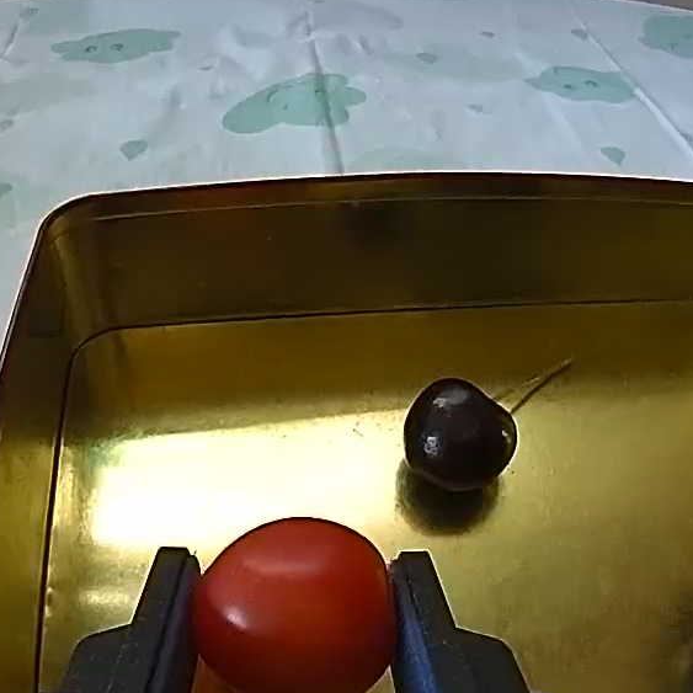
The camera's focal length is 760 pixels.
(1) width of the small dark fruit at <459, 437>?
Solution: roughly 2.7 centimetres
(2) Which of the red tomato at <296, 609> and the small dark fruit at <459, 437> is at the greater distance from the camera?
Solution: the small dark fruit
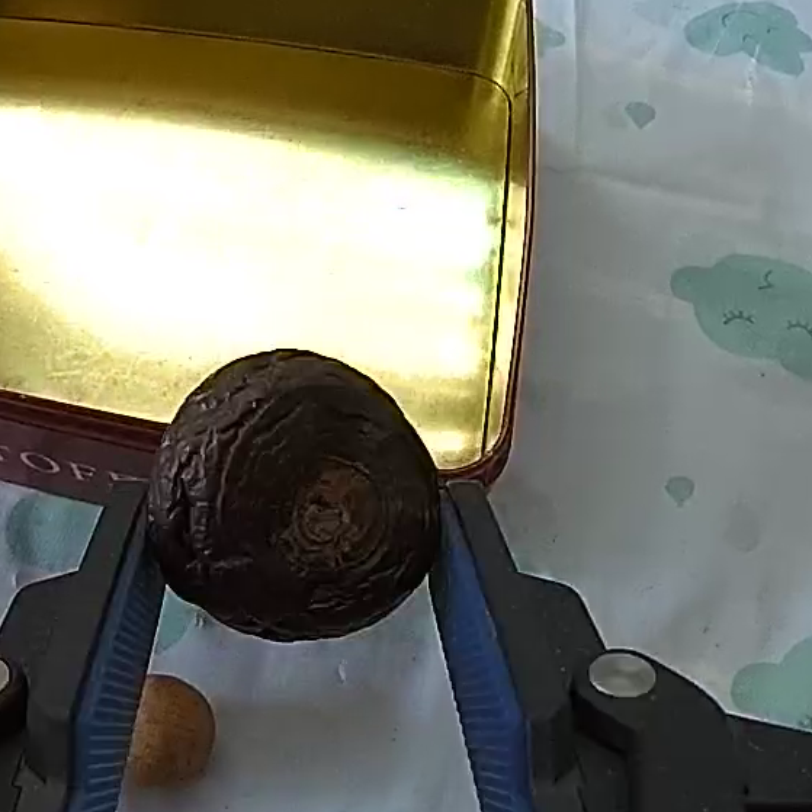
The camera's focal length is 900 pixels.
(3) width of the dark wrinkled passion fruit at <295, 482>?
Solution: roughly 3.7 centimetres
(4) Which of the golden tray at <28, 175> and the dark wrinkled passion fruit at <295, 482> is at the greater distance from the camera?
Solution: the golden tray
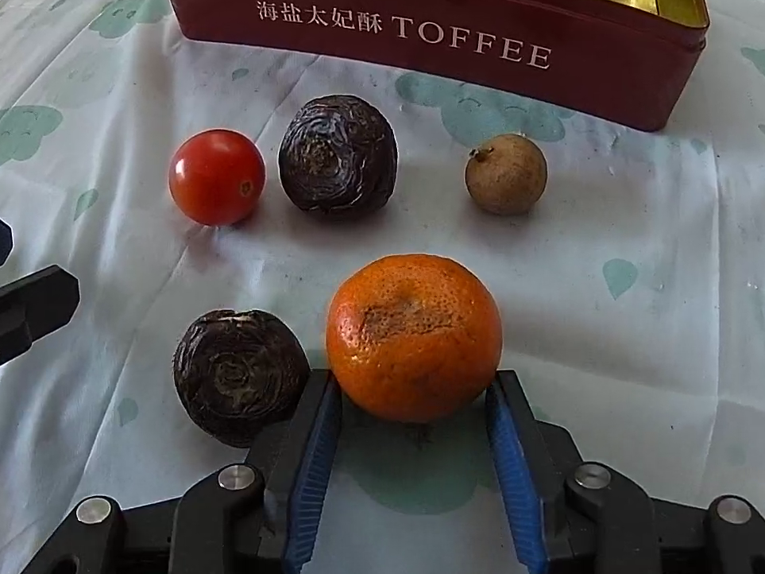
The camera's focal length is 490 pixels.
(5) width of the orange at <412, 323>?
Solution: roughly 3.9 centimetres
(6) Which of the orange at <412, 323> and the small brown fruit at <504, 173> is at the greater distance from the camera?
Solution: the small brown fruit
